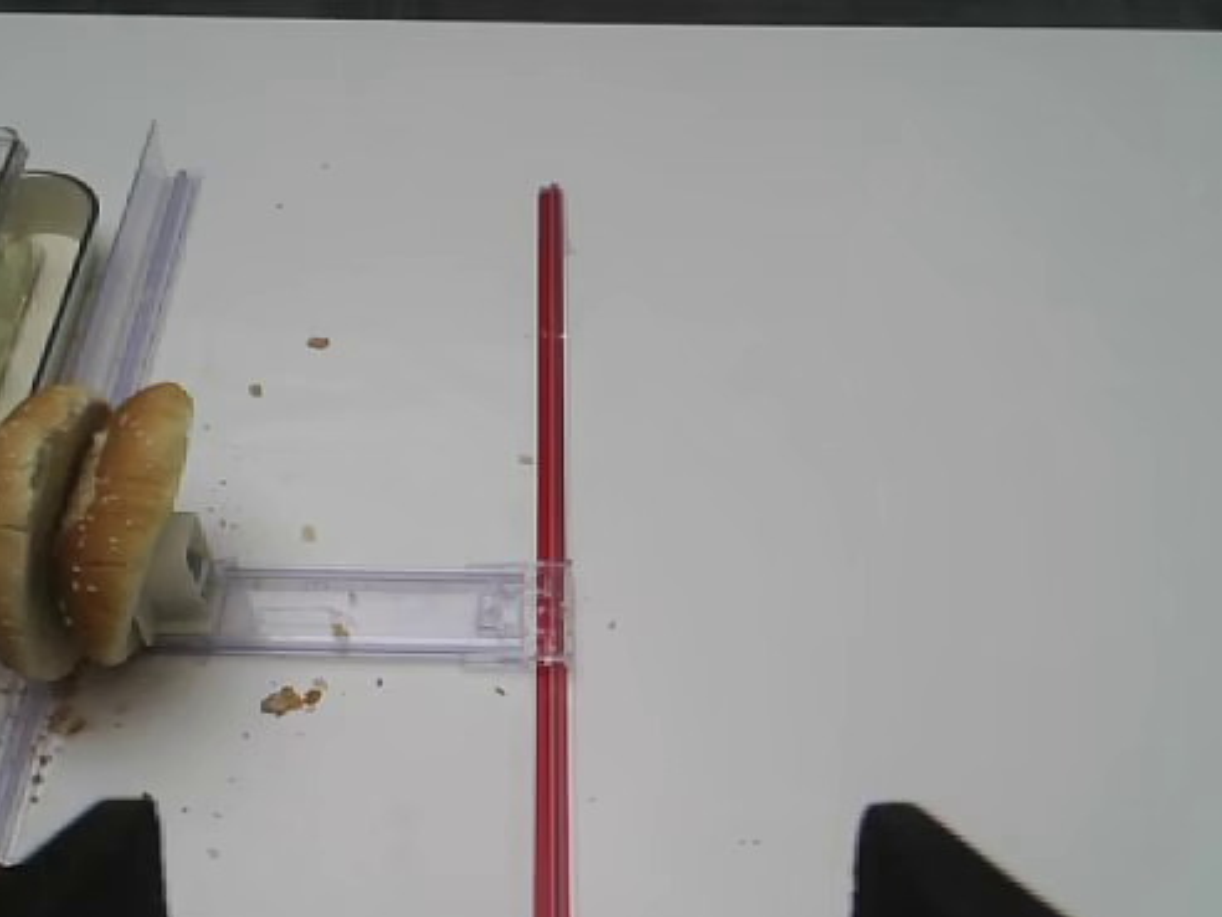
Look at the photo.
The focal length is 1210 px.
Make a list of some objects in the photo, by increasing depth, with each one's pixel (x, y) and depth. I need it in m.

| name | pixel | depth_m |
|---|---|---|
| hamburger bun | [132, 470] | 0.340 |
| clear plastic rail | [473, 615] | 0.409 |

